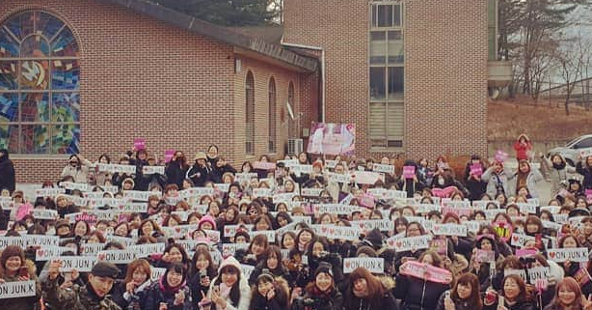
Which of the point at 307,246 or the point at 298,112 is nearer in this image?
the point at 307,246

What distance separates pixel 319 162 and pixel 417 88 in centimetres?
1424

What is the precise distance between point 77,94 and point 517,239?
15.1 meters

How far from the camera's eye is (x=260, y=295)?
8225mm

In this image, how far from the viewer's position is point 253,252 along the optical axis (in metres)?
9.96

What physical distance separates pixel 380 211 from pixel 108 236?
4602 mm

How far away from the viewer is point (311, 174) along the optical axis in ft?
53.5

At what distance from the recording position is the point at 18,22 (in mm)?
22355

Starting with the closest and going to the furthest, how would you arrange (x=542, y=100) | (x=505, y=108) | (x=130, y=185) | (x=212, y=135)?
(x=130, y=185)
(x=212, y=135)
(x=505, y=108)
(x=542, y=100)

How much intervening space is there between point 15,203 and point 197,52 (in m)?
8.84

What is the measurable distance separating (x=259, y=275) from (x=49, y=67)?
15729 mm

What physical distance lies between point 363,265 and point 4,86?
54.0 ft

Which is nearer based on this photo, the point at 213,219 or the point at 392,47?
the point at 213,219

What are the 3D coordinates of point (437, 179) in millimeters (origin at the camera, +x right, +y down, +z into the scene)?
(2929, 500, 16073)

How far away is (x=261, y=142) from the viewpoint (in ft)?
79.0

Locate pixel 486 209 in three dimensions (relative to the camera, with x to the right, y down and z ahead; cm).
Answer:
(308, 87, 1254)

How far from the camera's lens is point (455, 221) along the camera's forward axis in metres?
11.3

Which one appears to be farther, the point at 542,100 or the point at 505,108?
the point at 542,100

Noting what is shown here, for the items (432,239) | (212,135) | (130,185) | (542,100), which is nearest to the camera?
(432,239)

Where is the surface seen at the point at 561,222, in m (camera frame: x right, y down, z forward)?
(4.13, 1.05, 12.00)

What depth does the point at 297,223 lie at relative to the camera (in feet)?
37.5

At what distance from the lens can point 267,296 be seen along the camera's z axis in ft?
26.8

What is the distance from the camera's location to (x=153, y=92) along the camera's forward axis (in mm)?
21508
